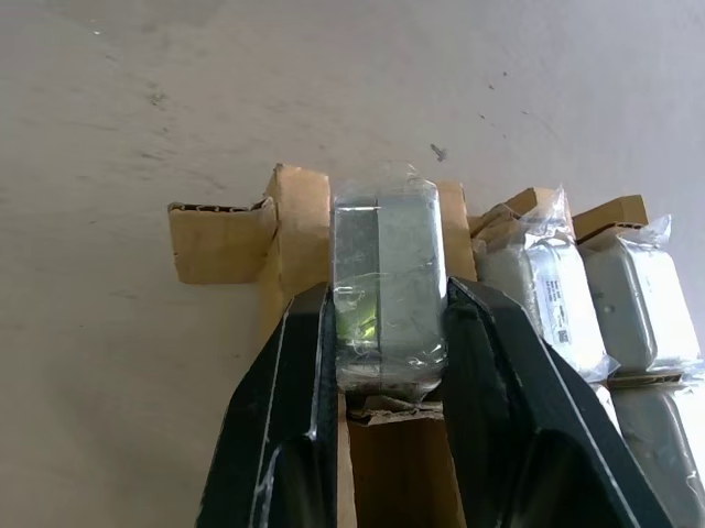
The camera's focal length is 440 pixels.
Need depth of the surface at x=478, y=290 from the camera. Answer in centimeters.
8.5
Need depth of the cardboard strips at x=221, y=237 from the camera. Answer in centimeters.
11.3
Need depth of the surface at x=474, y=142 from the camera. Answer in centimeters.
18.9
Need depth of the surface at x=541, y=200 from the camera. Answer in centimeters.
13.6
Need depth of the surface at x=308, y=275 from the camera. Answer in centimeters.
11.3
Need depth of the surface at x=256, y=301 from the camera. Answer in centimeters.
13.3
